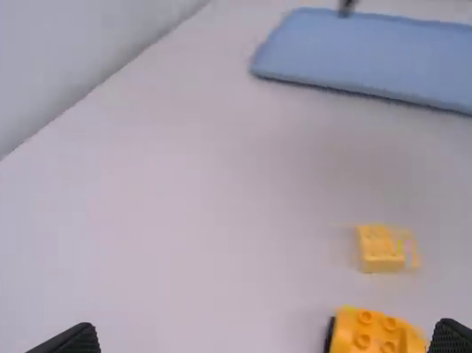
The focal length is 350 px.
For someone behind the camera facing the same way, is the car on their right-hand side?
Yes.
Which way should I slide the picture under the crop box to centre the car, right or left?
Left.
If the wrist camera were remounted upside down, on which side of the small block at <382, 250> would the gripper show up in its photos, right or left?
Right.
